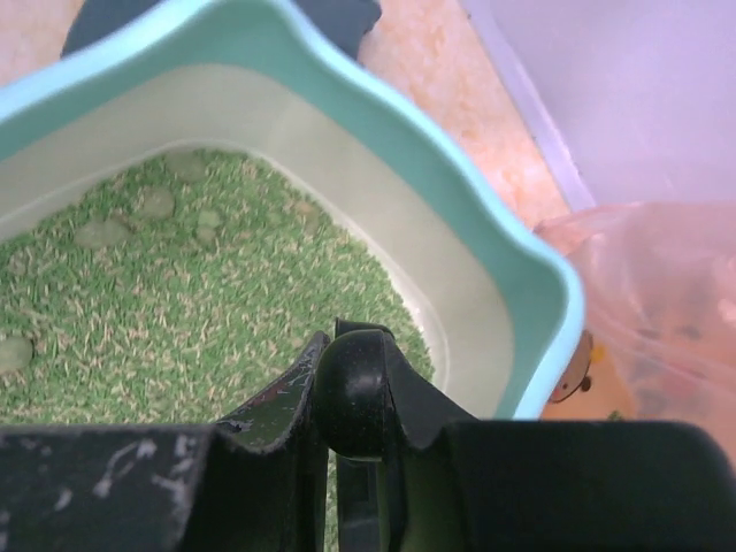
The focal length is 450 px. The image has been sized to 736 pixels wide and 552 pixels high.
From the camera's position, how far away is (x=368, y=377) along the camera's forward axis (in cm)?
10.2

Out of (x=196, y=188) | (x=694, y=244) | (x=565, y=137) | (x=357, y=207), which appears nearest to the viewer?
(x=694, y=244)

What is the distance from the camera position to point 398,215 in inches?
13.67

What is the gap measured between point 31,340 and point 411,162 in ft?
0.833

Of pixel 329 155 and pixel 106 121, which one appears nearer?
pixel 106 121

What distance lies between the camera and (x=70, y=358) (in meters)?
0.276

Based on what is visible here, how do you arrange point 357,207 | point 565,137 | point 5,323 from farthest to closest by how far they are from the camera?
point 565,137 > point 357,207 > point 5,323

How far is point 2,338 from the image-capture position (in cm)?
25.4

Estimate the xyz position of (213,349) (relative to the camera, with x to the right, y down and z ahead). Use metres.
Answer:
(-0.107, 0.048, 0.310)

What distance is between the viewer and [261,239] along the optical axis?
13.57 inches

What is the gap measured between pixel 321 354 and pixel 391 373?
2.1cm

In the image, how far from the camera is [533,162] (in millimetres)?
522

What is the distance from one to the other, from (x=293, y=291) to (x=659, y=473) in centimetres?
31.6

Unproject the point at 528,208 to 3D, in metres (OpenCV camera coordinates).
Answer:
(0.177, -0.078, 0.495)

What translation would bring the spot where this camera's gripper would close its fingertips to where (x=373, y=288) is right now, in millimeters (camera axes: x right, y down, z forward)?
(8, -13, 228)

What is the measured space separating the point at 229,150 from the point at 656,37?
412mm

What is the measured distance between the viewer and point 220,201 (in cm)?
34.0

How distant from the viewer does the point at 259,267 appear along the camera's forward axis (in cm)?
33.4

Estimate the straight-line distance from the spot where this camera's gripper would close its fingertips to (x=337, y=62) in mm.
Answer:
171

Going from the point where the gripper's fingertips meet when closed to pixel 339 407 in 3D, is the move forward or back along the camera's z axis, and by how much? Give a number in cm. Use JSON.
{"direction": "back", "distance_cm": 5.2}

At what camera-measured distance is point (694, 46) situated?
15.88 inches

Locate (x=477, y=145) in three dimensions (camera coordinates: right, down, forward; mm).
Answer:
(121, -148, 496)

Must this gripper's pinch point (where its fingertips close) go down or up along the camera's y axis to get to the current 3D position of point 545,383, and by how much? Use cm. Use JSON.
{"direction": "down", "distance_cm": 3.3}

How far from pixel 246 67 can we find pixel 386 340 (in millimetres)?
234

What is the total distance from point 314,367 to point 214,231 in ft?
0.812

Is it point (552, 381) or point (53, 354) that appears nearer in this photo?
point (552, 381)
